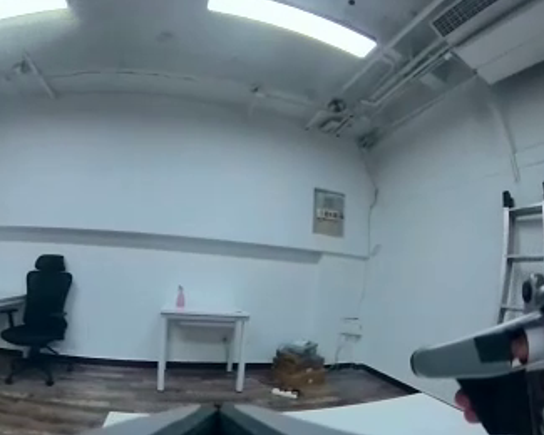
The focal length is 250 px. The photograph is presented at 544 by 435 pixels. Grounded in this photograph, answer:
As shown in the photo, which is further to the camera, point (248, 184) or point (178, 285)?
point (248, 184)

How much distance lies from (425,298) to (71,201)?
330.0 centimetres

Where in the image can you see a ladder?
(523,248)

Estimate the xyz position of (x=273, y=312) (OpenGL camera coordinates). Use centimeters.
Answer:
(3.9, -93.6, -242.6)

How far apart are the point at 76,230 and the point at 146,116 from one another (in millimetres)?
1282

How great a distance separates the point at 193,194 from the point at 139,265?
0.82 meters

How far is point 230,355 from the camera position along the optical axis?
217.2 cm

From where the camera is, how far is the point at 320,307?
101.81 inches

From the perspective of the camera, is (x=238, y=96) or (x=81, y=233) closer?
(x=81, y=233)

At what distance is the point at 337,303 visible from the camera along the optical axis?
265.2 centimetres

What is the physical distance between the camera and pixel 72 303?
1729mm

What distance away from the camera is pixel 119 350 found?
1.80 metres

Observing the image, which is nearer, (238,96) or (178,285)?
(178,285)

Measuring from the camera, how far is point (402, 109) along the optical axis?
2.65 metres

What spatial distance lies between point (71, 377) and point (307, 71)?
340.5 cm

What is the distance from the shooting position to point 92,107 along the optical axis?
211.0cm

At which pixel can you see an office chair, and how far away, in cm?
(41, 307), 148.1 cm

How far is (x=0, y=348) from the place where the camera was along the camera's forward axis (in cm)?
129.8

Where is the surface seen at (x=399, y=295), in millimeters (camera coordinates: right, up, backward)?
(1280, -704, -2375)
